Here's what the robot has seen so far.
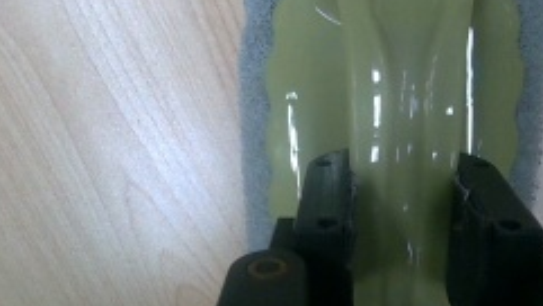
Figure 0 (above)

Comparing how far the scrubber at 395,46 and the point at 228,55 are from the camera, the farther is the point at 228,55.
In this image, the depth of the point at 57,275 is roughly 201 millimetres.
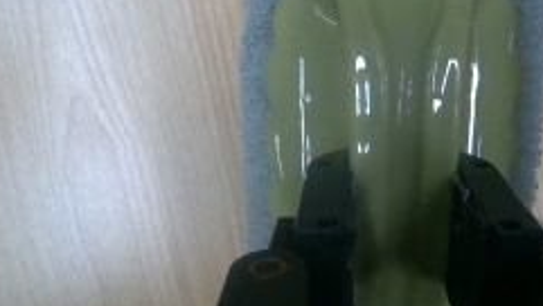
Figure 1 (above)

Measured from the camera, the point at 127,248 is 227 millimetres away.
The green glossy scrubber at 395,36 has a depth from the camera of 91 millimetres.
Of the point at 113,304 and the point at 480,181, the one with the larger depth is the point at 113,304.
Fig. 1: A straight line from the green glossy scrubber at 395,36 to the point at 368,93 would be 12 millimetres long.
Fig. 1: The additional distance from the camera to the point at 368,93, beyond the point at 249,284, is 24 millimetres.
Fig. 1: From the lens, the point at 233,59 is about 221 millimetres away.
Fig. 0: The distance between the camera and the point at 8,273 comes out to 203 millimetres.
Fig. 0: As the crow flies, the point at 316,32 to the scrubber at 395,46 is 18 millimetres.
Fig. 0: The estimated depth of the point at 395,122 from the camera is 91 millimetres.
